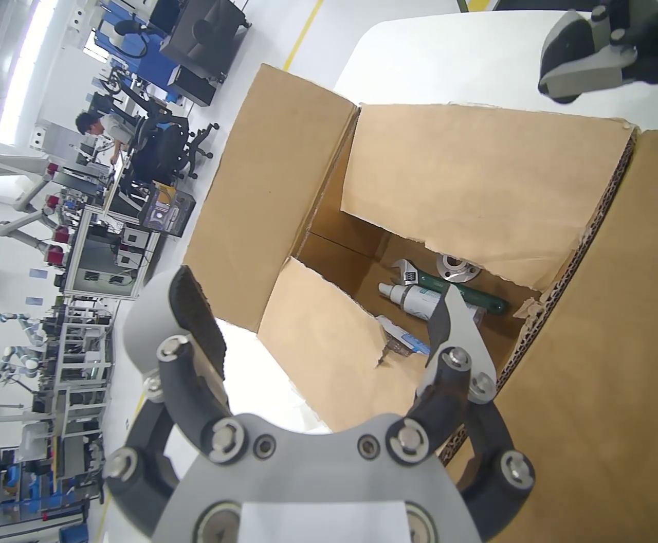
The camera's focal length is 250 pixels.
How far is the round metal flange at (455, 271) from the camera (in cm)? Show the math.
True size: about 5.0 cm
Opposite edges: (436, 264), (474, 278)
Size in pixels = sqrt((474 - 436)^2 + (278 - 264)^2) = 40 px
Distance from the camera = focal length * true size / size in pixels = 250 * 5.0 / 40 = 31.2 cm
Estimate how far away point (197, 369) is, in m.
0.076
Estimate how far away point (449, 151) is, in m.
0.208
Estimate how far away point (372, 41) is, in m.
0.498
